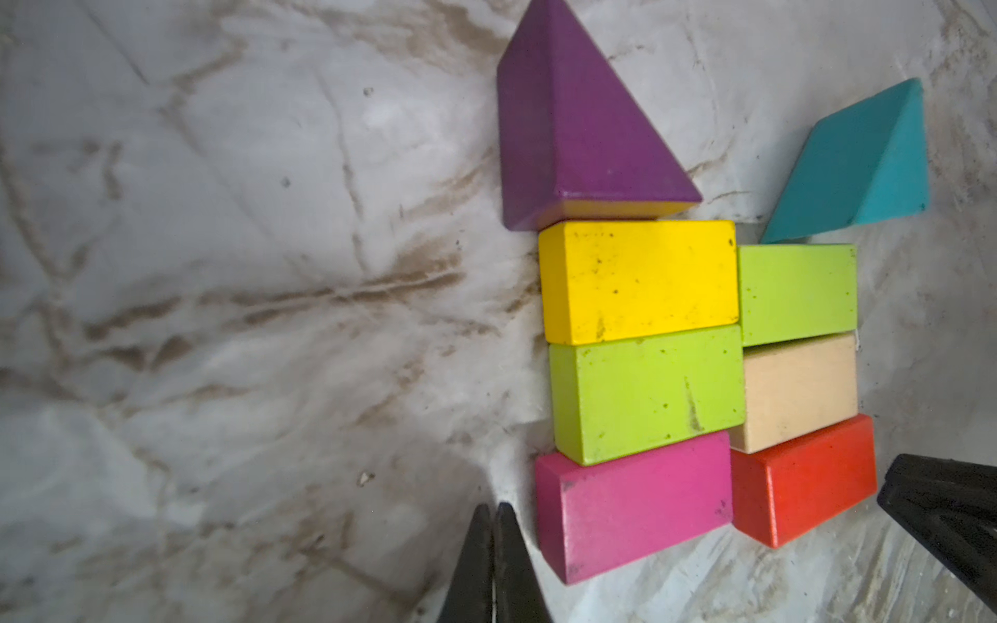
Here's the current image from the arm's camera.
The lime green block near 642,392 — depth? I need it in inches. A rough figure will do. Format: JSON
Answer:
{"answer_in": 4}
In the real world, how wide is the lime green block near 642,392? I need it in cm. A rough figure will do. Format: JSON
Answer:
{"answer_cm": 3}
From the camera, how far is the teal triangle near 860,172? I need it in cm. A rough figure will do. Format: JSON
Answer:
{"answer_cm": 11}
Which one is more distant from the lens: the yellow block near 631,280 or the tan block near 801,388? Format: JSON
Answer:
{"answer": "tan block"}
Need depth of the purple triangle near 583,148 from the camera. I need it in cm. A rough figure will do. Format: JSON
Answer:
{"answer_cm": 7}
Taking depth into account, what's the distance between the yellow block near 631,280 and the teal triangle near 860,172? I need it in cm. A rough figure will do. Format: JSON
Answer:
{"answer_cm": 9}
